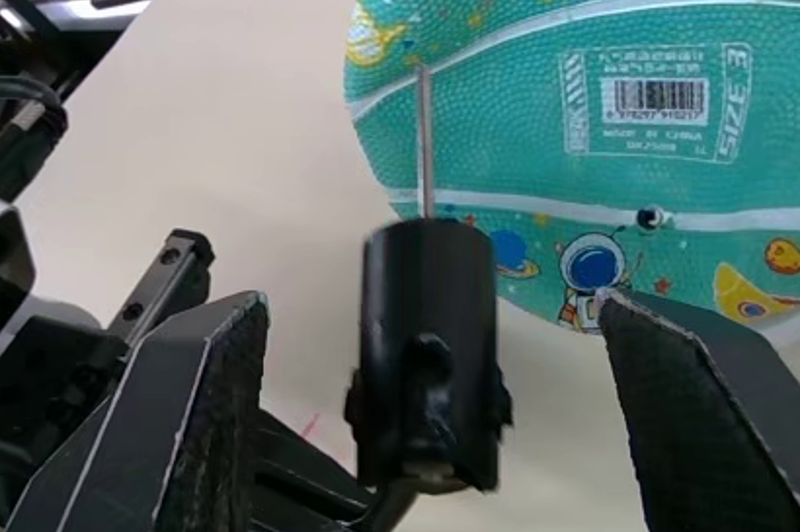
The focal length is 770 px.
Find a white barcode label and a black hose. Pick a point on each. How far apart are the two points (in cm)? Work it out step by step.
White barcode label: at (654, 102), depth ≈ 20.8 cm
Black hose: at (12, 86), depth ≈ 19.7 cm
Gap across the image ≈ 17.0 cm
Depth gap = 20.8 − 19.7 = 1.1 cm
Straight-line distance = √(gap across the image² + depth gap²) = √(17.0² + 1.1²) = 17.0 cm
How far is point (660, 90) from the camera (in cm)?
20.4
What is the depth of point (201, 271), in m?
0.213
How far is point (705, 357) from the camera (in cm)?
7.3
